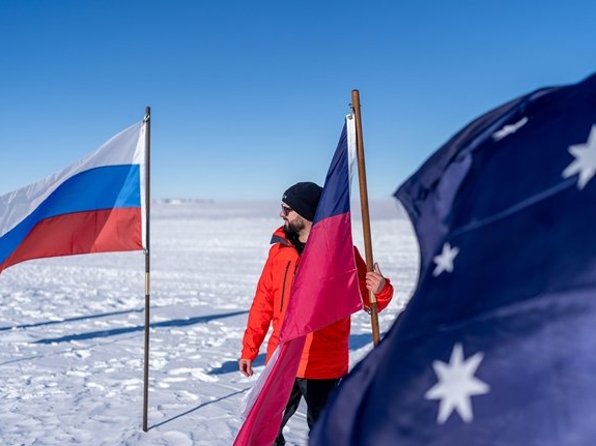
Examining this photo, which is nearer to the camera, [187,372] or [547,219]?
[547,219]

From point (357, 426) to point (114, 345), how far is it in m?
6.12

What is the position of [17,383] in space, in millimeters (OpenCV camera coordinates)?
(-2877, 1646, 5523)

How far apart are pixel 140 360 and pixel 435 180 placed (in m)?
5.34

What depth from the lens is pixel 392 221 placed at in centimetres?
2862

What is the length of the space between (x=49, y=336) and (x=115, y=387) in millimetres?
2846

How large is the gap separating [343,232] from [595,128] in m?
1.40

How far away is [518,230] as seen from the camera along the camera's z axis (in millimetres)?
1594

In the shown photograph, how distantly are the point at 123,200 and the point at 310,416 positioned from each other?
223 centimetres

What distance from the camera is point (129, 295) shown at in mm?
11123

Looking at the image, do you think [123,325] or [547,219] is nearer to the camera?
[547,219]

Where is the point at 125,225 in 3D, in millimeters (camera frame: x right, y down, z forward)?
(-1352, 16, 4236)

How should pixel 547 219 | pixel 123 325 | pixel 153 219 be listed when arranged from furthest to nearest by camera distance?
1. pixel 153 219
2. pixel 123 325
3. pixel 547 219

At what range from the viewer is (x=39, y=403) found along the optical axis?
4.90 meters

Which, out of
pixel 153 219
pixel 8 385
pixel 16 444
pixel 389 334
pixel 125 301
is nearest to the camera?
pixel 389 334

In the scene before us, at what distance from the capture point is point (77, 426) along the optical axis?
431 centimetres

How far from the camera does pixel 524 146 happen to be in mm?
1696

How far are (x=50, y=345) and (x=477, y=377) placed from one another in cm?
691

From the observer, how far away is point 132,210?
166 inches

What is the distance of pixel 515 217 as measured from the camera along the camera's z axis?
5.29 feet

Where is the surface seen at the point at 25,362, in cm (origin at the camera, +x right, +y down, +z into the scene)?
(-321, 165, 635)

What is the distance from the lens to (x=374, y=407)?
168 centimetres

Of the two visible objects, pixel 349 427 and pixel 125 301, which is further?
pixel 125 301
